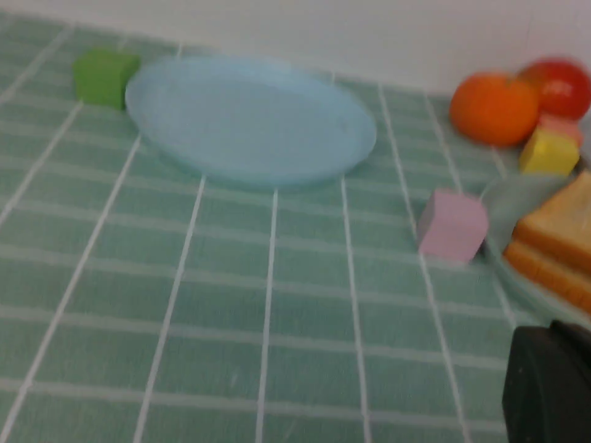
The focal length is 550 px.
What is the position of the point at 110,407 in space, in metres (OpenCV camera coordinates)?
(-0.079, 0.079, 0.243)

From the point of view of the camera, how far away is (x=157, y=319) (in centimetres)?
28.8

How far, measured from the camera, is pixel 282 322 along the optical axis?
0.303 meters

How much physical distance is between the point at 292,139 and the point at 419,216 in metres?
0.121

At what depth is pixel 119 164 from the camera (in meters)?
0.391

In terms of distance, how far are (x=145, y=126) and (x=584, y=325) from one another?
12.77 inches

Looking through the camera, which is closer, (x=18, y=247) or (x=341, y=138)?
(x=18, y=247)

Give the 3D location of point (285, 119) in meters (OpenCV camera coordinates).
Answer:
(-0.009, -0.088, 0.481)

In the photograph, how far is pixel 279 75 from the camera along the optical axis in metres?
0.525

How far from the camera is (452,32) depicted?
0.541m

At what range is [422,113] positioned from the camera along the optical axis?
0.567 m

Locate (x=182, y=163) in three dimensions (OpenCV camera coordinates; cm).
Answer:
(-7.8, -4.0, 39.4)

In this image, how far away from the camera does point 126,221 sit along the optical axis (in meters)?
0.344

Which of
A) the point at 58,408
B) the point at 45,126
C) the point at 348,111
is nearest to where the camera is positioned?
the point at 58,408

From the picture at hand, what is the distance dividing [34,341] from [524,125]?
0.421 meters

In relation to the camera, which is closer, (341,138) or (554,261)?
(554,261)

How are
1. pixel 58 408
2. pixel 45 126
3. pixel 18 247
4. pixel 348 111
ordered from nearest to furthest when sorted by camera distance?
pixel 58 408
pixel 18 247
pixel 45 126
pixel 348 111

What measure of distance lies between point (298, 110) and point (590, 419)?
43.6 cm

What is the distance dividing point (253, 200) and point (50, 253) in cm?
13.3

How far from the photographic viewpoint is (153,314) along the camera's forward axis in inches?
11.43

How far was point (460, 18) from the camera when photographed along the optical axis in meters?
0.532

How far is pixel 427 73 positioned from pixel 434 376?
36.9 cm
